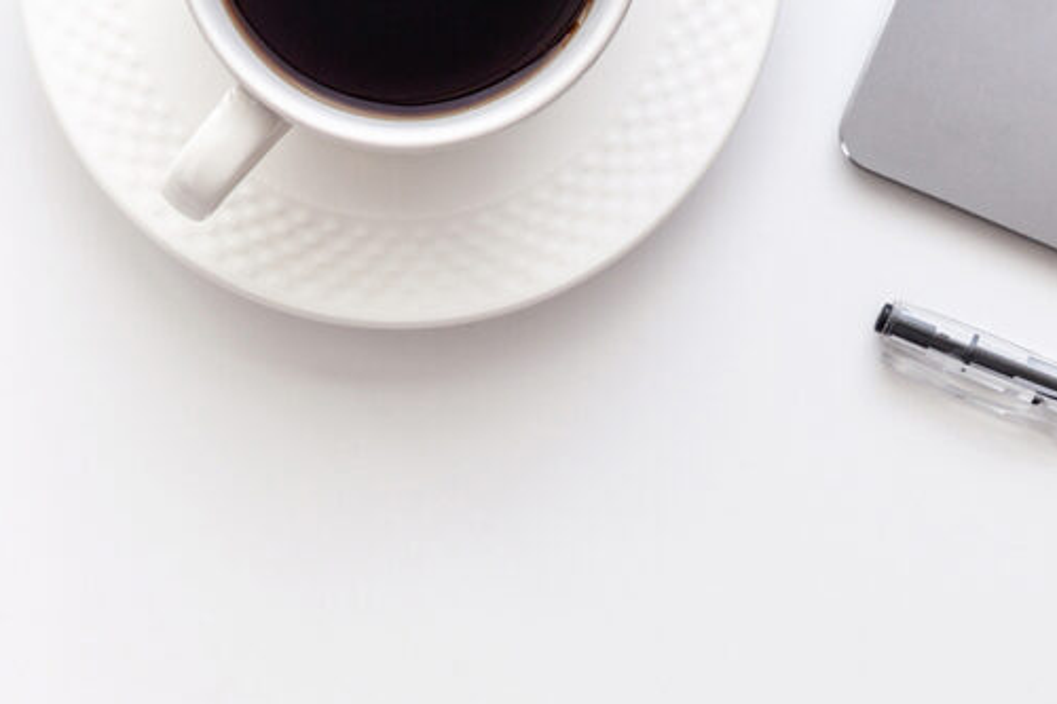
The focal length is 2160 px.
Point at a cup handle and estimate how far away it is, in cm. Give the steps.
Position in the image: (223, 153)
Opposite edges: (176, 208), (263, 104)
Size in pixels = √((263 - 176)² + (208 - 104)²) = 136 px
Real size ≈ 2.4 cm
Distance = focal length × real size / size in pixels = 2160 × 2.4 / 136 = 38.1 cm
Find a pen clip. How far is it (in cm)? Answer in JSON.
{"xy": [975, 387], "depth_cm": 45.2}
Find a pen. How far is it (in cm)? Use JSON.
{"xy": [1005, 375], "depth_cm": 44.6}
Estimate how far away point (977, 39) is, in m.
0.435
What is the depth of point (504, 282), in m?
0.421
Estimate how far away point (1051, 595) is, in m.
0.452
